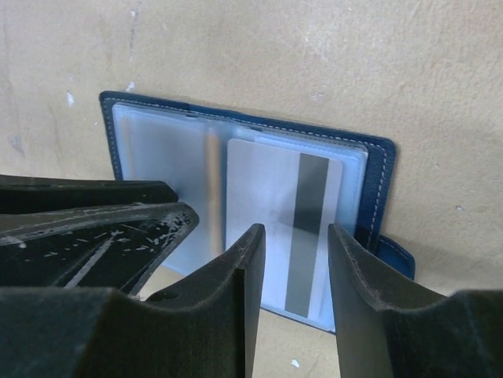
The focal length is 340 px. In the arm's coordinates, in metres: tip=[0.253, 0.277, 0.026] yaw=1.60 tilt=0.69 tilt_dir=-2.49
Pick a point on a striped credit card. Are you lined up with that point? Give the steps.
Striped credit card: pixel (274, 198)
Where the gripper would land if lowered straight down: (307, 220)
Gap right in the image ≈ -0.017 m
Gap up in the image ≈ 0.008 m
Image right, in the arm's axes = (cos(yaw), sin(yaw)) = (cos(1.60), sin(1.60)) = (-0.029, 1.000)
Image up, in the arm's axes = (-sin(yaw), cos(yaw)) = (-1.000, -0.029)
Move = gap right × image right + gap up × image up = -0.017 × (-0.029, 1.000) + 0.008 × (-1.000, -0.029) = (-0.008, -0.017) m
New position = tip + move = (0.253, 0.277) + (-0.008, -0.017) = (0.245, 0.260) m
Length of the move = √((-0.008)² + (-0.017)²) = 0.019 m
Lined up (within 0.02 m)? 0.019 < 0.02, so yes
